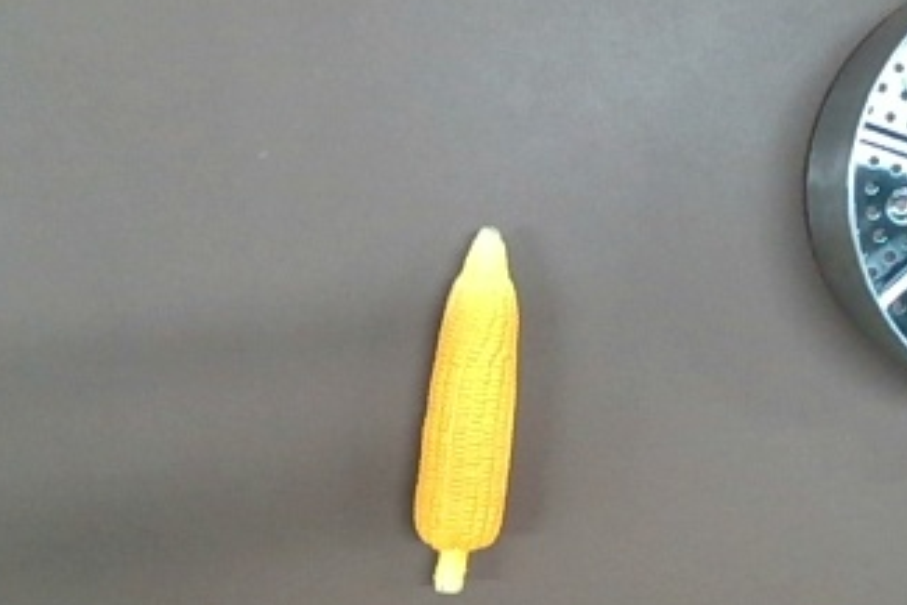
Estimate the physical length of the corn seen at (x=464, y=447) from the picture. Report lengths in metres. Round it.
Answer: I'd guess 0.21 m.
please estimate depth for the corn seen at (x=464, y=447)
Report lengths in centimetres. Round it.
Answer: Depth: 59 cm.
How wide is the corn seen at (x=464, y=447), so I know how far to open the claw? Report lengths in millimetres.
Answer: About 46 mm.
